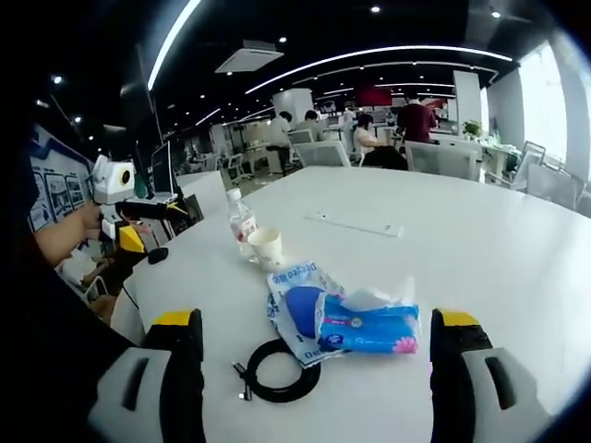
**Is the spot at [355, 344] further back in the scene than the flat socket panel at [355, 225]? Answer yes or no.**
no

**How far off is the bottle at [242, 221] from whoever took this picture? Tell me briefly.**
Looking through the camera, the bottle at [242, 221] is about 41.1cm away.

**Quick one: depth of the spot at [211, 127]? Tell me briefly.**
In this image, the depth of the spot at [211, 127] is roughly 489.1cm.

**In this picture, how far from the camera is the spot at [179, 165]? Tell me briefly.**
The camera is separated from the spot at [179, 165] by 456.5cm.

